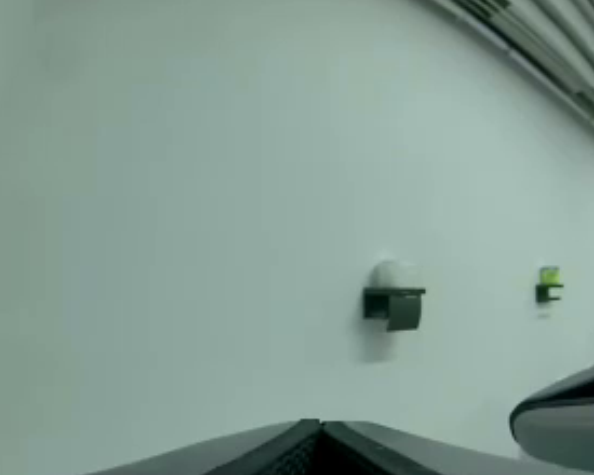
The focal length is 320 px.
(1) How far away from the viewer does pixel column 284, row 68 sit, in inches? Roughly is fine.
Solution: Approx. 38 in
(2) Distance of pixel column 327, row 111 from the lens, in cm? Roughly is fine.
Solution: Approx. 102 cm
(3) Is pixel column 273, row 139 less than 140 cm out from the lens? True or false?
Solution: True
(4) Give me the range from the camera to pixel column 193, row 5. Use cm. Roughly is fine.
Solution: Approx. 88 cm
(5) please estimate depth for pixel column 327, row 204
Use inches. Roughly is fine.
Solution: Approx. 38 in
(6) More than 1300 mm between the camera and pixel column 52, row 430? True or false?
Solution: False
